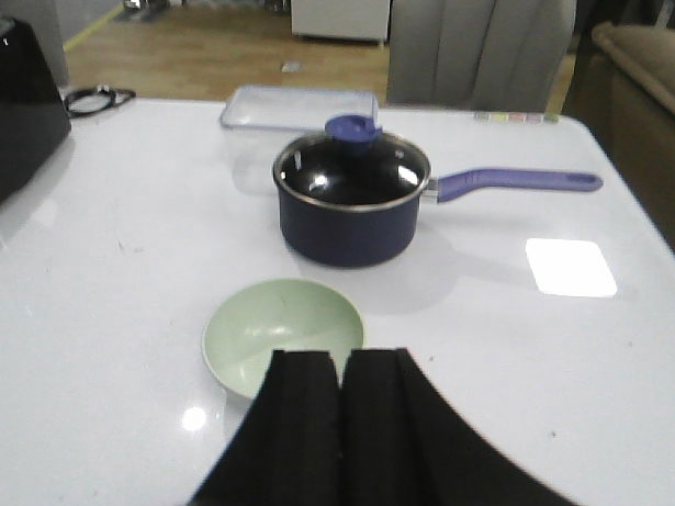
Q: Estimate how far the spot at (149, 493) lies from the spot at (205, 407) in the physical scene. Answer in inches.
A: 3
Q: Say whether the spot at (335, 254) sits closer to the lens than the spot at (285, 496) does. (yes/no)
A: No.
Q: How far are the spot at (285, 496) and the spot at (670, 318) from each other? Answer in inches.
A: 23
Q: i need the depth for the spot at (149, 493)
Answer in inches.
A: 16
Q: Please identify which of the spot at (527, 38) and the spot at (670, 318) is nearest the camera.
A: spot at (670, 318)
